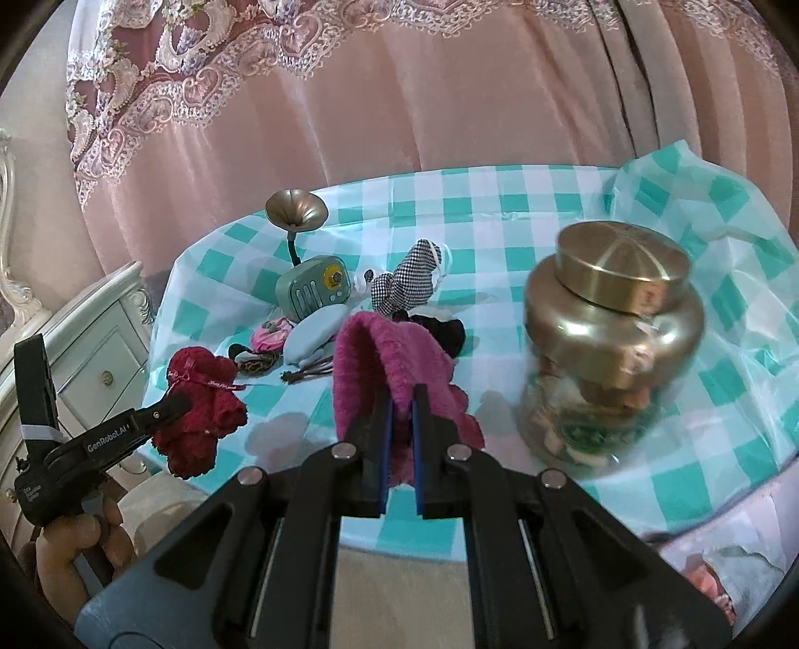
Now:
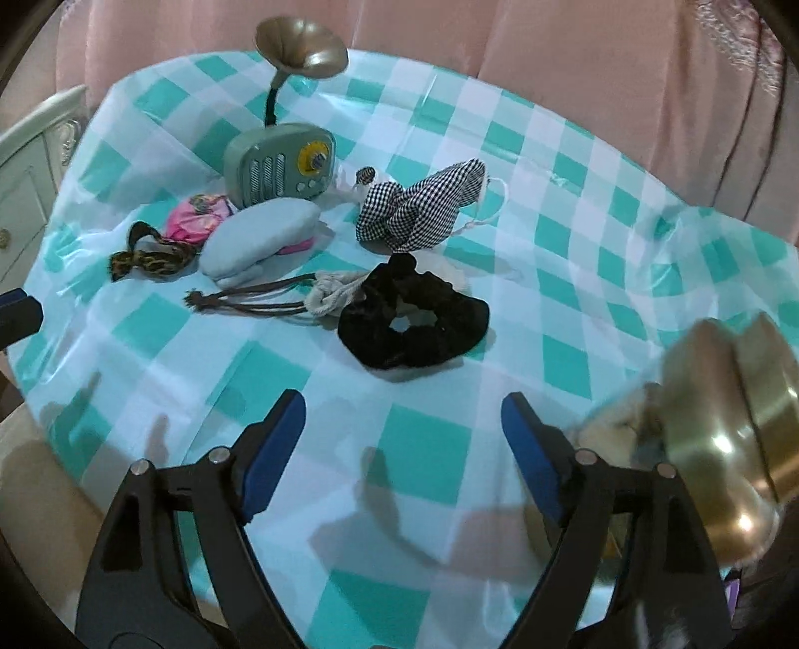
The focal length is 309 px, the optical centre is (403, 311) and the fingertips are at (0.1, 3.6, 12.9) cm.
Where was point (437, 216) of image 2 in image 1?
[416, 283]
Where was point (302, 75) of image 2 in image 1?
[304, 230]
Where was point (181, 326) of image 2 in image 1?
[281, 395]
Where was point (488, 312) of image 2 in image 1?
[462, 326]
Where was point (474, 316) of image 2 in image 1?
[453, 331]
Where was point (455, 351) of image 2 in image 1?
[449, 355]
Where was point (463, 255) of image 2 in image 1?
[452, 302]
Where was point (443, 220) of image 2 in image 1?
[421, 284]
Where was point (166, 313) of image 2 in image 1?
[268, 391]
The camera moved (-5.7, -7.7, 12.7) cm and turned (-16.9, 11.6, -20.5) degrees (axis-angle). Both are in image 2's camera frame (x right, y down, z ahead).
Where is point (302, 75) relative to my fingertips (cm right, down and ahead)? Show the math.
Match in image 1: (304, 230)
Lens distortion: too large to triangulate
Depth: about 18.2 cm
Right of the camera: about -8.1 cm
Down from the camera: about -18.9 cm
From the fingertips = (right, down, depth) - fingertips = (-8.1, -18.9, 18.2) - (0.1, 3.6, 12.9) = (-8.2, -22.5, 5.3) cm
Between the fingers? no
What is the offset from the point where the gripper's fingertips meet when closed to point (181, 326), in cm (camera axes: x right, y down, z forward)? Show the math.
Match in image 1: (281, 395)
Lens distortion: noticeable, but triangulation still works here
Corrected for the turn = (281, 395) rotated by (16.9, -11.6, 20.5) degrees = (197, 243)
Disparity in y = 243 - 326 = -83 px
Pixels from centre = 243 - 311 = -68 px
Depth = (focal length * move down - pixels from centre * move ahead) / disparity = (309 * (-7.7) - (-68) * 12.7) / (-83) = (-2379.3 - (-863.6)) / (-83) = -1515.7 / (-83) = 18.3 cm
Right of the camera: about -16.4 cm
Down from the camera: about 1.1 cm
From the fingertips = (right, down, depth) - fingertips = (-16.4, 1.1, 18.3) - (0.1, 3.6, 12.9) = (-16.5, -2.5, 5.4) cm
Between the fingers? no
